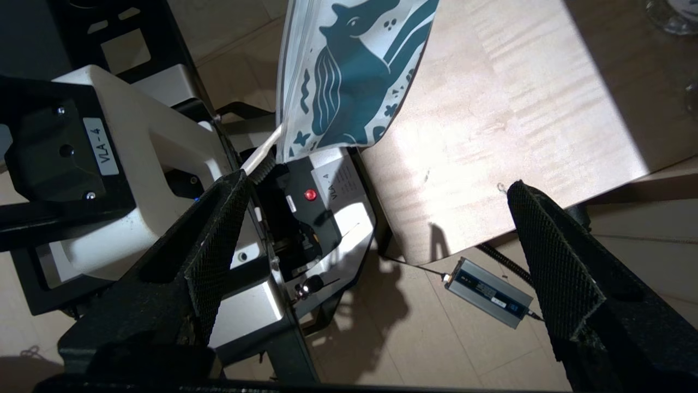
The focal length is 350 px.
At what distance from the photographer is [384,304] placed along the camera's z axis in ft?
3.365

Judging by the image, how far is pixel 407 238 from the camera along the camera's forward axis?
0.315 metres

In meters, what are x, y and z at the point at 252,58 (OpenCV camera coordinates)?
(-0.320, -0.441, 1.142)

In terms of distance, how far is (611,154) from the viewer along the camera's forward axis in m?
0.296

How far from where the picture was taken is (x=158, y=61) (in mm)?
484

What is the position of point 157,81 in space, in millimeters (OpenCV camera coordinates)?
(-261, -154, 475)

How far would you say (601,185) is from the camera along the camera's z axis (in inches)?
11.62

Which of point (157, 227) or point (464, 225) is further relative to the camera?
point (464, 225)

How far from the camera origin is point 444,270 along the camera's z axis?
39.86 inches

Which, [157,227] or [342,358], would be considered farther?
[342,358]

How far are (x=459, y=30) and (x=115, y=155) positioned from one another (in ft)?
0.957

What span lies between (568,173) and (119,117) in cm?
35.7

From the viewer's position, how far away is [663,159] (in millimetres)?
292

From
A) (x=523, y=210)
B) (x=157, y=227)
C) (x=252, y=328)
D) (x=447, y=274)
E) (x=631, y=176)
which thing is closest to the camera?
(x=523, y=210)

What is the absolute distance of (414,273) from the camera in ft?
3.359

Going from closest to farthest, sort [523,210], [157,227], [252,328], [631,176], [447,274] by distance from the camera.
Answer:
[523,210]
[157,227]
[631,176]
[252,328]
[447,274]

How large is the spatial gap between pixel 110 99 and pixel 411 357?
38.66 inches

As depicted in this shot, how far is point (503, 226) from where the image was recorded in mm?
298

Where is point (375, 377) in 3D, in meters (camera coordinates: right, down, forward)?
(0.072, 0.530, 1.019)

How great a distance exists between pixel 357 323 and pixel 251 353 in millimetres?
631

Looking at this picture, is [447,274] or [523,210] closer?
[523,210]

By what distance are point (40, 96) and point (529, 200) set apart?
0.266 metres

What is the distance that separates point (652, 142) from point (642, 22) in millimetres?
104
